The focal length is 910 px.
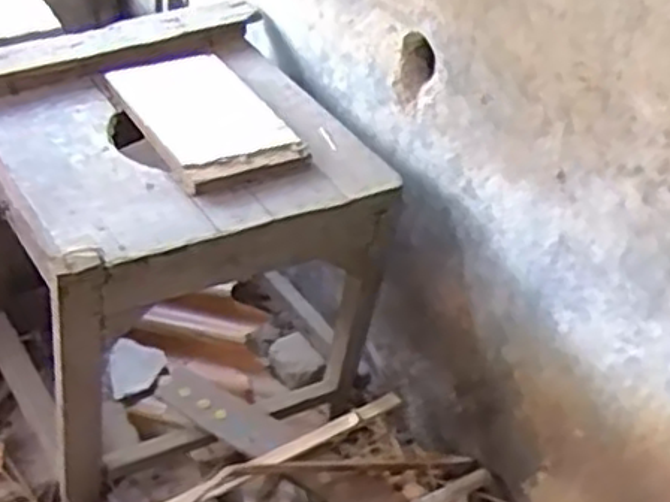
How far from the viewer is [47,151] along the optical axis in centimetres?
103.5

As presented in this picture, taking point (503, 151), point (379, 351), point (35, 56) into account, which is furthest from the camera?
point (379, 351)

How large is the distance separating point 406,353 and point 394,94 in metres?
0.366

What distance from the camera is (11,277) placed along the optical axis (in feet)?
4.191

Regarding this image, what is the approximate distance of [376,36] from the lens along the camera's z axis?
1112 millimetres

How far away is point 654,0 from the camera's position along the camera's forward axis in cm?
78.1

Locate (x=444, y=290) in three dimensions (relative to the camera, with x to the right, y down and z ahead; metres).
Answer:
(0.139, 0.050, 1.160)

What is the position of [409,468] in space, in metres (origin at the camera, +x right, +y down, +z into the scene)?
(0.097, 0.285, 1.200)

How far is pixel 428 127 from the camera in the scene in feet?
3.564

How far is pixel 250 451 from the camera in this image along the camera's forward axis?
1.157 m

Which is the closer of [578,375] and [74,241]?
[74,241]

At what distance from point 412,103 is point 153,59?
0.347m

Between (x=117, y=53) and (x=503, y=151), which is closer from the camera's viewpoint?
(x=503, y=151)

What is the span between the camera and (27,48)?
3.611 ft

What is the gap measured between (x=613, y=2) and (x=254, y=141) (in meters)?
0.422

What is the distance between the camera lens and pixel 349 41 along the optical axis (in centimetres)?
116.6

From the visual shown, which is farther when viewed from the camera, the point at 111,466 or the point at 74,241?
the point at 111,466

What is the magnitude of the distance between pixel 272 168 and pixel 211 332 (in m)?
0.444

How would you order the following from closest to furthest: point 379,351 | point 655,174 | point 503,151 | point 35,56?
point 655,174 < point 503,151 < point 35,56 < point 379,351

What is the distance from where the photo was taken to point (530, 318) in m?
1.035

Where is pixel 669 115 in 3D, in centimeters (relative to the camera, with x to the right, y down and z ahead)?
(29.3, -11.9, 80.8)

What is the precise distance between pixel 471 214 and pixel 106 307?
42.9 centimetres

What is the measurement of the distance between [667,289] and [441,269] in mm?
331
